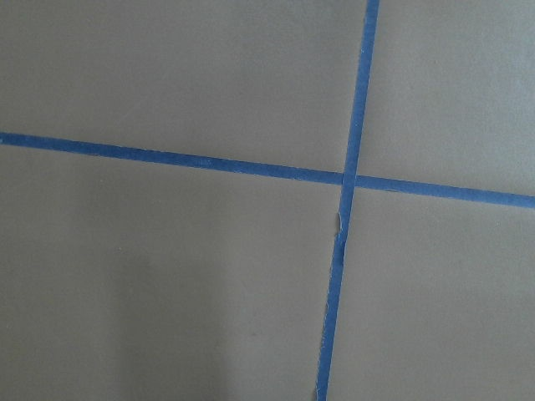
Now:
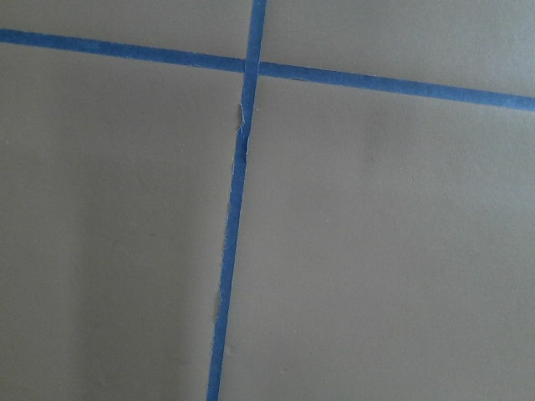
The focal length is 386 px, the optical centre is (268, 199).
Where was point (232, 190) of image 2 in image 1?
[330, 292]
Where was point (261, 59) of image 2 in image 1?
[358, 173]
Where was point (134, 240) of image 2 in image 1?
[236, 340]
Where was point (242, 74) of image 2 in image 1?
[340, 186]
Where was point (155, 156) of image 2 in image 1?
[259, 261]
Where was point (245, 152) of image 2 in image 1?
[342, 256]
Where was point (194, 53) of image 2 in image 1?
[297, 168]
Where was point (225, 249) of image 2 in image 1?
[322, 348]
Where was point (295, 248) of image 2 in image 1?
[389, 346]
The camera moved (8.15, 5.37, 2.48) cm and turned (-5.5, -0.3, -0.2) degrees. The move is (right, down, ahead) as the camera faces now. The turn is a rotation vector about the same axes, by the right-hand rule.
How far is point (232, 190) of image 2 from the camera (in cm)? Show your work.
Match in image 1: (330, 292)
Lens distortion: small
Corrected for the turn = (330, 292) rotated by (5.5, 0.3, 0.2) degrees = (331, 254)
Disparity in x = 331 - 232 = 99 px
Pixels from centre = 331 - 268 = 63 px
Depth = (focal length × move right - pixels from centre × move ahead) / disparity = (386 × 8.15 - 63 × 2.48) / 99 = (3145.9 - 156.24) / 99 = 2989.66 / 99 = 30.2 cm
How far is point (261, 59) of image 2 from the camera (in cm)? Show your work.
Match in image 1: (358, 173)
Lens distortion: small
Corrected for the turn = (358, 173) rotated by (5.5, 0.3, 0.2) degrees = (361, 136)
Disparity in x = 361 - 261 = 100 px
Pixels from centre = 361 - 268 = 93 px
Depth = (focal length × move right - pixels from centre × move ahead) / disparity = (386 × 8.15 - 93 × 2.48) / 100 = (3145.9 - 230.64) / 100 = 2915.26 / 100 = 29.2 cm
